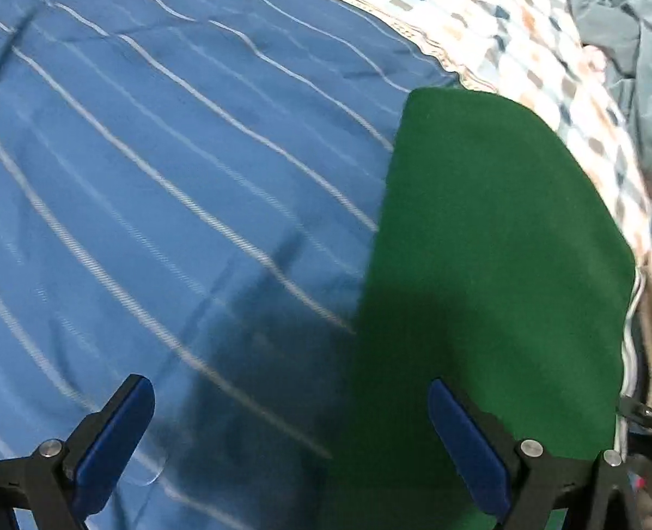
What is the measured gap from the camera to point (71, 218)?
151 mm

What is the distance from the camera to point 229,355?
0.535 ft

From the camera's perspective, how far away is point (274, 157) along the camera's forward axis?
200 millimetres

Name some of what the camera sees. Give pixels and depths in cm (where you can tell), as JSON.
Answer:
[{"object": "green garment", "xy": [493, 301]}, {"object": "blue striped bed sheet", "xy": [122, 181], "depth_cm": 16.6}]

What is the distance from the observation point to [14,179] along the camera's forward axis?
14.1 cm

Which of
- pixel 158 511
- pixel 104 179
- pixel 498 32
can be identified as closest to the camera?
pixel 158 511

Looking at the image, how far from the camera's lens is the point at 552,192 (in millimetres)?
159

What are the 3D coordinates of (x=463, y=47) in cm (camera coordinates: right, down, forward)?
(18.1, -27.3, 33.1)

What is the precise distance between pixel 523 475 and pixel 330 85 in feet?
0.854

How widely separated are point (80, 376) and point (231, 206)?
0.128 metres

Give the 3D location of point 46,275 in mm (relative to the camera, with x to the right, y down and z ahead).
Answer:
(-155, 4, 139)

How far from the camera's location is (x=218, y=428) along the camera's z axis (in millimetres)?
151

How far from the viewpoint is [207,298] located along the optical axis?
167mm

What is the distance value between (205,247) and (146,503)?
148mm

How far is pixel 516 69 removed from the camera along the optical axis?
36.4 centimetres

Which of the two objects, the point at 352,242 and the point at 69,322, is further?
the point at 352,242

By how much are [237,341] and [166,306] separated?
0.042 meters

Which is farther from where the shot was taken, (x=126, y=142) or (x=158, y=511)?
(x=126, y=142)
